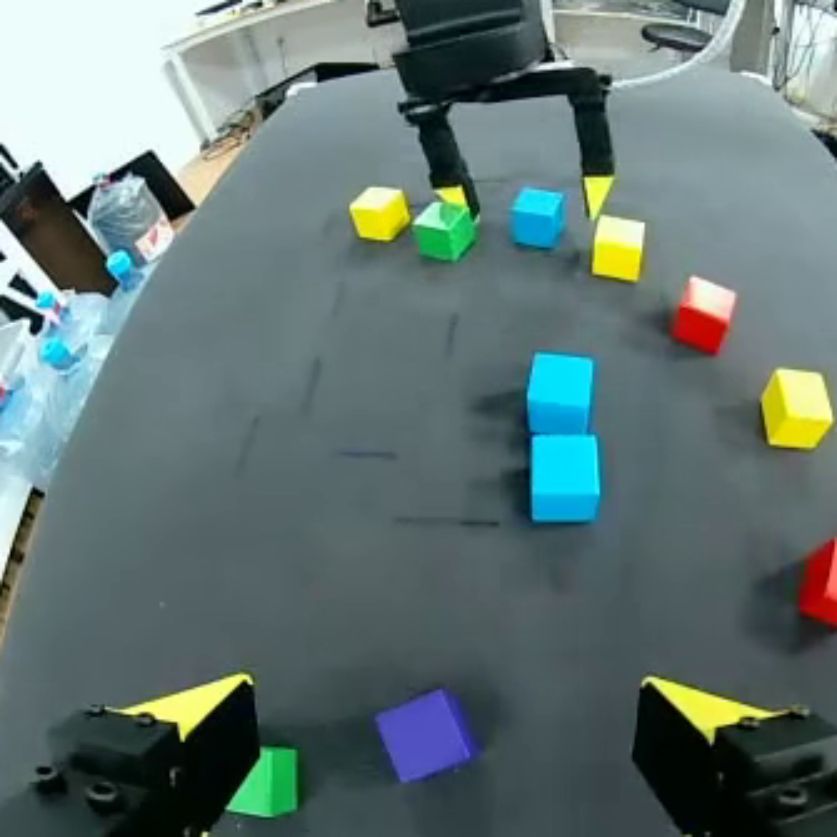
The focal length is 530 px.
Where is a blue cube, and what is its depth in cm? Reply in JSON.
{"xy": [565, 488], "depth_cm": 22.3}
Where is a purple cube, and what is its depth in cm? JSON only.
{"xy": [428, 738], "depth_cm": 18.8}
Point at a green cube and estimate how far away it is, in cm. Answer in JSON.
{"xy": [266, 793], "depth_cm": 18.6}
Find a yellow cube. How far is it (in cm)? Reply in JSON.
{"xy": [800, 418], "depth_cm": 21.9}
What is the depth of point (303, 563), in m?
0.261
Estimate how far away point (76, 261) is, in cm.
133.4
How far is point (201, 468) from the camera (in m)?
0.301
